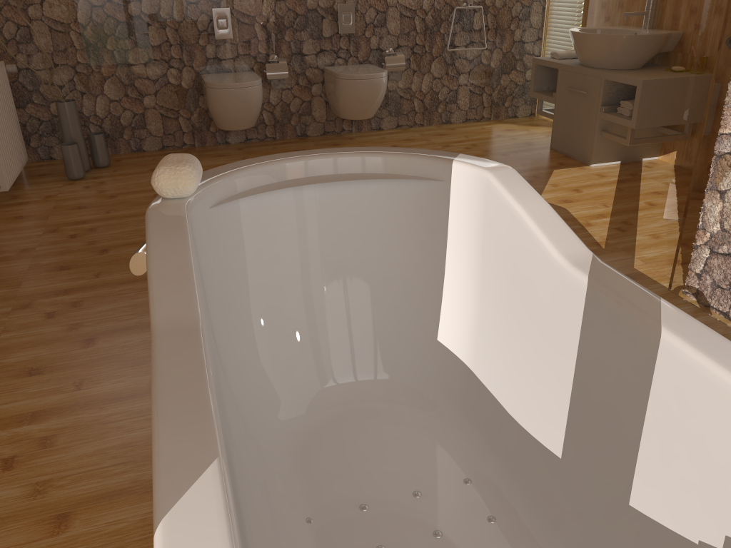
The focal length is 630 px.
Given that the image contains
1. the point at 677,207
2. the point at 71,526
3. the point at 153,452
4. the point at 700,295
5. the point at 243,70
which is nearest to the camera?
the point at 153,452

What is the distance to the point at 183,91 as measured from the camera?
4435 mm

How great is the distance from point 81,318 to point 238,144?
8.57 feet

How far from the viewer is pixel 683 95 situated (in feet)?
11.7

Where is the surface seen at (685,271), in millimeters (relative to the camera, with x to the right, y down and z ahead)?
(1183, -9, 2339)

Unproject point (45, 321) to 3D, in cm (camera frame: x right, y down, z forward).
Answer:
(-117, 17, 231)

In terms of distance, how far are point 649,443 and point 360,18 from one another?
4.15m

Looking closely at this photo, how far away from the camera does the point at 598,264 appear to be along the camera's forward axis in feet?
4.13

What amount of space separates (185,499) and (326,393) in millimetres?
1048

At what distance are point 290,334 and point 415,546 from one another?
0.65m

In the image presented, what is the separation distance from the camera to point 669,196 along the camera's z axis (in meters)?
3.01

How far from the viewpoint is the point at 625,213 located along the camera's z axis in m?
3.21

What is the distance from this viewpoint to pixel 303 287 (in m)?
1.75

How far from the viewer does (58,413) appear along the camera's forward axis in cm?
182

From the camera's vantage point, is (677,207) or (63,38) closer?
(677,207)

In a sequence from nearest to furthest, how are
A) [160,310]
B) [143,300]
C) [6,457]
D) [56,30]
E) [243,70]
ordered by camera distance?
[160,310], [6,457], [143,300], [56,30], [243,70]

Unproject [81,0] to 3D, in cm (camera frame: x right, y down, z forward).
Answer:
(-181, -174, 403)

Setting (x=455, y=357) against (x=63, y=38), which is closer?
(x=455, y=357)

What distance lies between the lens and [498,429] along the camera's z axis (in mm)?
1509

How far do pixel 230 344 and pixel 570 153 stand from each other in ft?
10.7

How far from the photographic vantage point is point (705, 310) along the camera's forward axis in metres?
2.27

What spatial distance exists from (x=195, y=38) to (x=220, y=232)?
3.28 m

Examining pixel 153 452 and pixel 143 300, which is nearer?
pixel 153 452
